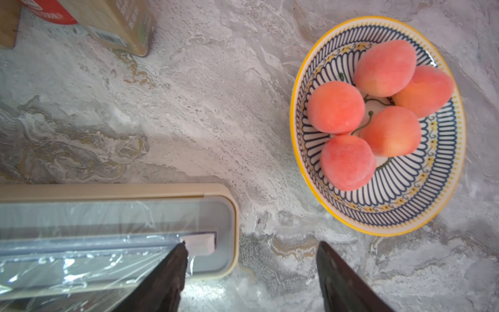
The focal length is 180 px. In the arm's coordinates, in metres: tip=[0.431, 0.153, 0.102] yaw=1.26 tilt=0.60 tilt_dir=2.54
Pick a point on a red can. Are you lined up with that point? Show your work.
Red can: at (58, 13)
Going straight down, the gripper lands at: (243, 235)
Error right in the image: about -0.149 m
Error up in the image: about 0.156 m
Image right, in the arm's axes = (cos(yaw), sin(yaw)) = (cos(1.26), sin(1.26)) = (0.306, 0.952)
Image up, in the arm's axes = (-sin(yaw), cos(yaw)) = (-0.952, 0.306)
Move = error right * image right + error up * image up = -0.149 * (0.306, 0.952) + 0.156 * (-0.952, 0.306) = (-0.194, -0.094) m
Target = tip + move = (0.431, 0.153) + (-0.194, -0.094) = (0.237, 0.059) m
Length of the move = sqrt((-0.194)^2 + (-0.094)^2) = 0.216 m
Lined up (within 0.02 m)? 0.216 >= 0.02, so no
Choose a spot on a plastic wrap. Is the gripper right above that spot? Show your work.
Plastic wrap: at (80, 251)
Going straight down, the gripper lands at: (243, 235)
Error right in the image: about -0.097 m
Error up in the image: about -0.005 m
Image right, in the arm's axes = (cos(yaw), sin(yaw)) = (cos(1.26), sin(1.26)) = (0.306, 0.952)
Image up, in the arm's axes = (-sin(yaw), cos(yaw)) = (-0.952, 0.306)
Move = error right * image right + error up * image up = -0.097 * (0.306, 0.952) + (-0.005) * (-0.952, 0.306) = (-0.025, -0.094) m
Target = tip + move = (0.431, 0.153) + (-0.025, -0.094) = (0.406, 0.059) m
Length of the move = sqrt((-0.025)^2 + (-0.094)^2) = 0.097 m
Lined up (within 0.02 m)? 0.097 >= 0.02, so no
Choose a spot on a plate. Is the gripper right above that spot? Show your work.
Plate: at (408, 191)
Going straight down, the gripper lands at: (243, 235)
Error right in the image: about 0.202 m
Error up in the image: about 0.022 m
Image right, in the arm's axes = (cos(yaw), sin(yaw)) = (cos(1.26), sin(1.26)) = (0.306, 0.952)
Image up, in the arm's axes = (-sin(yaw), cos(yaw)) = (-0.952, 0.306)
Move = error right * image right + error up * image up = 0.202 * (0.306, 0.952) + 0.022 * (-0.952, 0.306) = (0.041, 0.199) m
Target = tip + move = (0.431, 0.153) + (0.041, 0.199) = (0.472, 0.352) m
Length of the move = sqrt(0.041^2 + 0.199^2) = 0.203 m
Lined up (within 0.02 m)? 0.203 >= 0.02, so no
